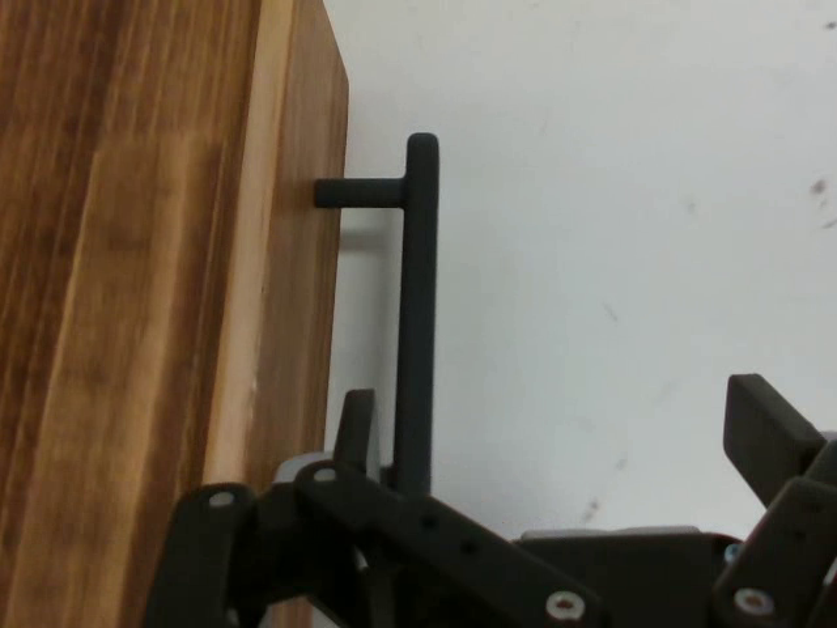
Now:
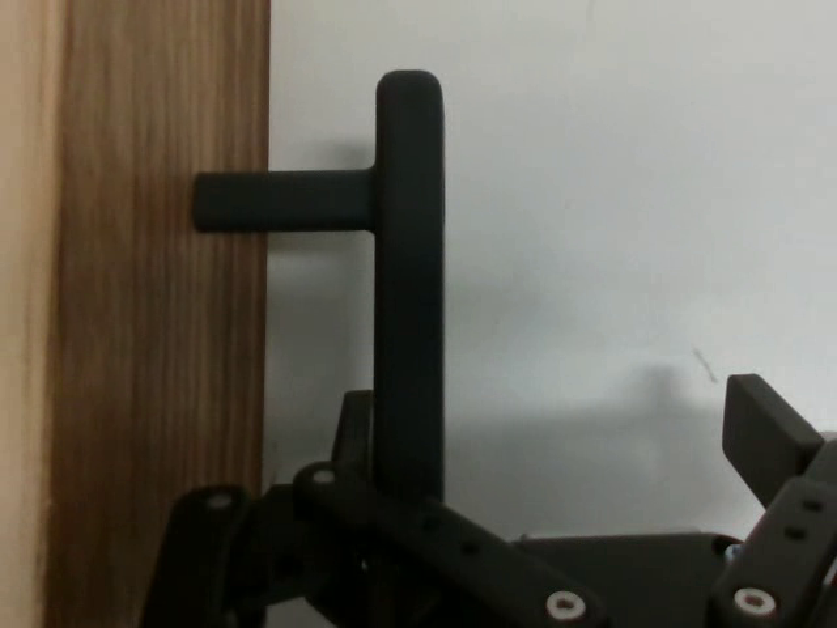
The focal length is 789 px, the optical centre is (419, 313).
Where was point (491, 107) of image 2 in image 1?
[490, 178]
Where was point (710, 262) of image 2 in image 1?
[612, 258]
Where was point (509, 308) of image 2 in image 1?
[499, 282]
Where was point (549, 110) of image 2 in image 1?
[523, 180]
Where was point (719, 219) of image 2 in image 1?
[616, 236]
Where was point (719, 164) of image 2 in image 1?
[616, 208]
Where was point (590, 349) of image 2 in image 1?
[545, 304]
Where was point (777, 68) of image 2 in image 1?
[646, 161]
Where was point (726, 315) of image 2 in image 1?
[620, 285]
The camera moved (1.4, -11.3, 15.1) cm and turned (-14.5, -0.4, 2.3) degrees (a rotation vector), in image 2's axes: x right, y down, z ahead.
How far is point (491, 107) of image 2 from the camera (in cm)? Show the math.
Match in image 1: (490, 178)
Lens distortion: small
Corrected for the turn = (490, 178) rotated by (14.5, 0.4, -2.3) degrees = (491, -45)
Parallax in y = -45 - 107 = -152 px
Pixels from centre = -45 - 313 = -358 px
Depth = (focal length * move down - pixels from centre * move ahead) / parallax = (789 * (-11.3) - (-358) * 15.1) / (-152) = (-8915.7 - (-5405.8)) / (-152) = -3509.9 / (-152) = 23.1 cm
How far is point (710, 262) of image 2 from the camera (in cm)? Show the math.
Match in image 1: (612, 258)
Lens distortion: small
Corrected for the turn = (612, 258) rotated by (14.5, 0.4, -2.3) degrees = (622, 40)
Parallax in y = 40 - 262 = -222 px
Pixels from centre = 40 - 313 = -273 px
Depth = (focal length * move down - pixels from centre * move ahead) / parallax = (789 * (-11.3) - (-273) * 15.1) / (-222) = (-8915.7 - (-4122.3)) / (-222) = -4793.4 / (-222) = 21.6 cm
